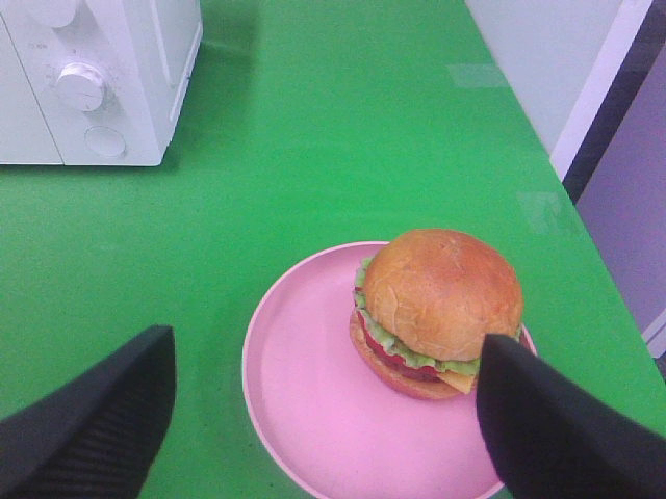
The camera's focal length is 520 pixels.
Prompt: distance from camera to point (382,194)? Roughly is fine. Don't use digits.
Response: Fifty-one centimetres

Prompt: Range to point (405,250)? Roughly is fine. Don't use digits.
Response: Thirty-five centimetres

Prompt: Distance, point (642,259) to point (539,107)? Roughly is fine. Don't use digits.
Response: Sixty-one centimetres

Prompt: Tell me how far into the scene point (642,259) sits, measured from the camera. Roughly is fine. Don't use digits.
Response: One hundred four centimetres

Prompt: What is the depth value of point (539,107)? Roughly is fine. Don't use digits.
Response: Sixty centimetres

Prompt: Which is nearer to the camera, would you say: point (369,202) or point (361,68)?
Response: Point (369,202)

